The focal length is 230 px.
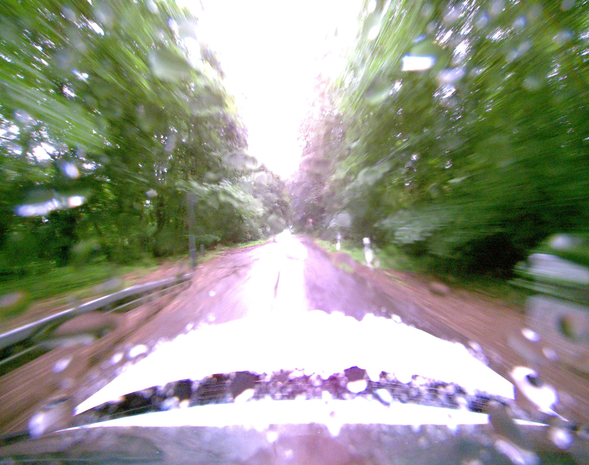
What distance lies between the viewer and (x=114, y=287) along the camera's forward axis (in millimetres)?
6465

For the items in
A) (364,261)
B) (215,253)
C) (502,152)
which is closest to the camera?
(502,152)

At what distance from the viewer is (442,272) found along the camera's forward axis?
7257 millimetres

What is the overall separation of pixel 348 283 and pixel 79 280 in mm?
7912

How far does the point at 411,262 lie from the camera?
8.99 m

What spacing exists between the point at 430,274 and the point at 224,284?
6.47 metres

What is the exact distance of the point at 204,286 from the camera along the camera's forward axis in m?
6.59

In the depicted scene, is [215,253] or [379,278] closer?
[379,278]

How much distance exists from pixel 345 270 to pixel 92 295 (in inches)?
286

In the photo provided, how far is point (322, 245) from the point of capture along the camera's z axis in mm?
21089

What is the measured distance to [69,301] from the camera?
5.39 metres

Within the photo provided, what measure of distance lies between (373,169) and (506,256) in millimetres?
5182

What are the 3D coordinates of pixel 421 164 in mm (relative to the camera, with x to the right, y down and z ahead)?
(3775, -1998, 6666)

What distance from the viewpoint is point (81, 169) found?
9372 mm

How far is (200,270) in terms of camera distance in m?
9.64

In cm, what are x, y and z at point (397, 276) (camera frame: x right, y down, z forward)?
(320, 134, 697)

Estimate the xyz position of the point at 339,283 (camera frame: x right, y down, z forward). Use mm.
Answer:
(1292, 1427, 6477)

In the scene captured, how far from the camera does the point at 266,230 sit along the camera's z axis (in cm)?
5438

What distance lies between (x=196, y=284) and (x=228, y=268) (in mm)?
2905

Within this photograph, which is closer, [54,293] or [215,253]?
[54,293]

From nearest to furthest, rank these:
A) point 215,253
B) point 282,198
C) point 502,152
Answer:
point 502,152, point 215,253, point 282,198

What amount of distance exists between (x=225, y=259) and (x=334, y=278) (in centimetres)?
825

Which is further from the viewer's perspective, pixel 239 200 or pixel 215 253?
pixel 215 253
